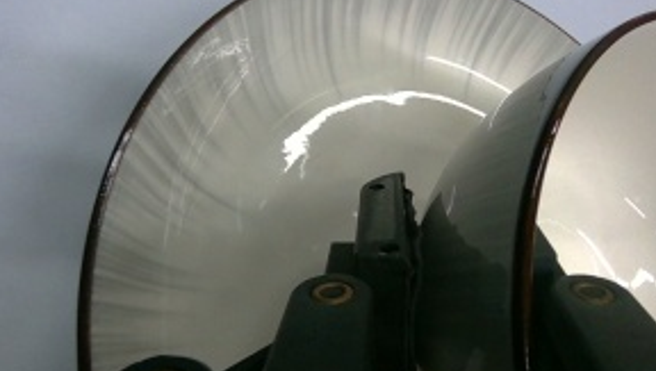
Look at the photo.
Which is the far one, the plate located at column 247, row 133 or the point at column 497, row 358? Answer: the plate located at column 247, row 133
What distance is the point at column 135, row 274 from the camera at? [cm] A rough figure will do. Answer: 10 centimetres from the camera.
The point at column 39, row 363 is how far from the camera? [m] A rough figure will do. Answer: Close to 0.10 metres.
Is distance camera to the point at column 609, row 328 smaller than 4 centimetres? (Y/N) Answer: N
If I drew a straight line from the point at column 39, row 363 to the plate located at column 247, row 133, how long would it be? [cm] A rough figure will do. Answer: Approximately 6 centimetres.
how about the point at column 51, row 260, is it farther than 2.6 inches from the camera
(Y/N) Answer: Y
